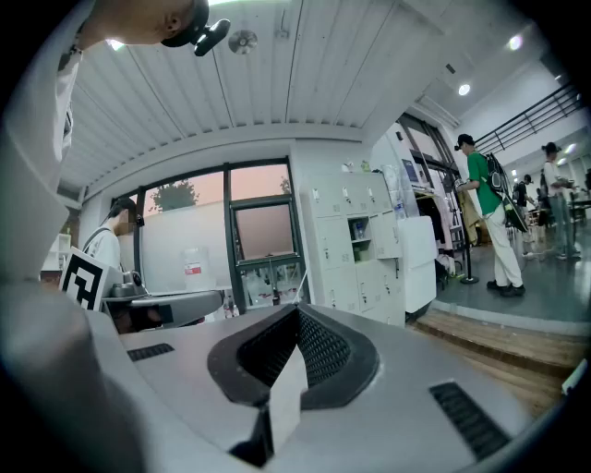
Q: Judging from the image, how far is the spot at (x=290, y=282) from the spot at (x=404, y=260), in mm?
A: About 1358 mm.
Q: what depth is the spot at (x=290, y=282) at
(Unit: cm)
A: Somewhere near 179.6 cm.
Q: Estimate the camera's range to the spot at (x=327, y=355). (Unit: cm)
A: That's 6.4 cm.
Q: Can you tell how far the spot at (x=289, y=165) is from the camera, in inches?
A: Maybe 77.0 in.
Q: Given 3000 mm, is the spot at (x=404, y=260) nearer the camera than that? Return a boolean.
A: true
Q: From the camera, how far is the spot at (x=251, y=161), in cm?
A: The spot at (x=251, y=161) sits about 192.3 cm away.
